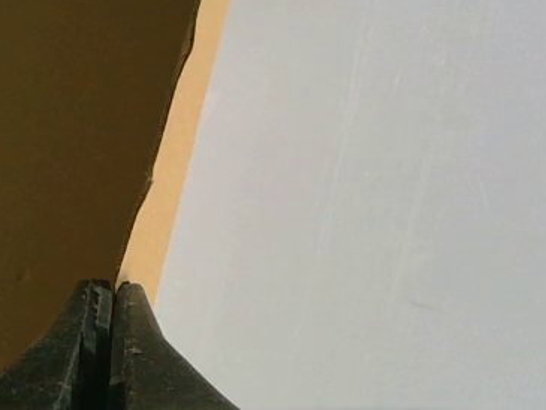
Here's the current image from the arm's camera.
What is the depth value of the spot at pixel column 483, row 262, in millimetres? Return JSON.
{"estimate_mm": 550}
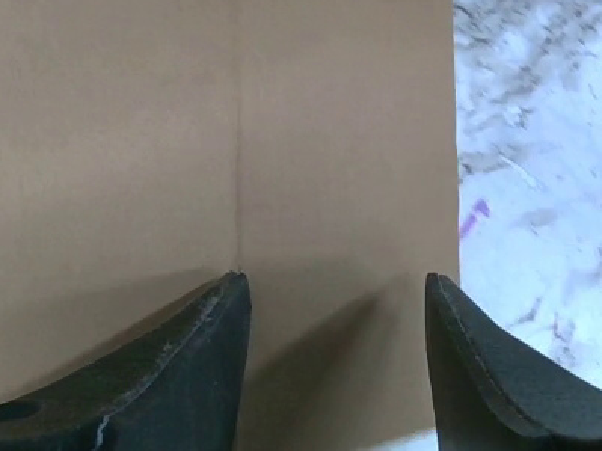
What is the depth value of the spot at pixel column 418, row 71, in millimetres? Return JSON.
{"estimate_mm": 183}
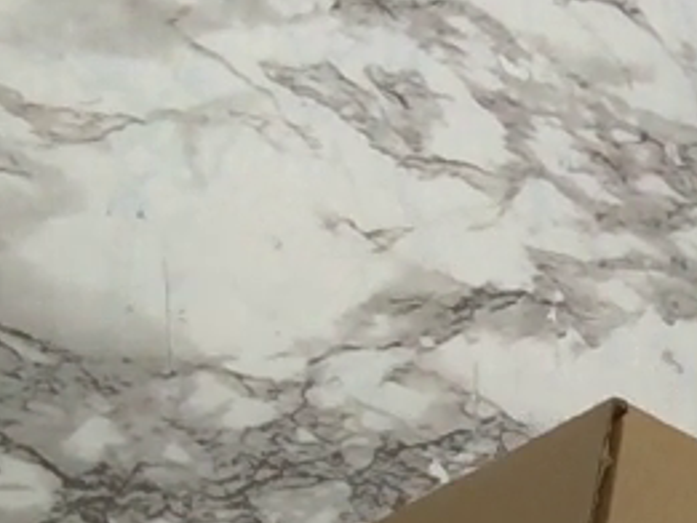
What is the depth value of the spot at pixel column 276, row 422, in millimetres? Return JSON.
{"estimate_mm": 381}
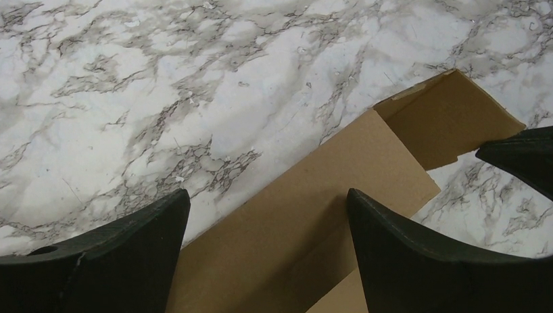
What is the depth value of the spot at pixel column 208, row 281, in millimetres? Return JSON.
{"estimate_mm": 148}
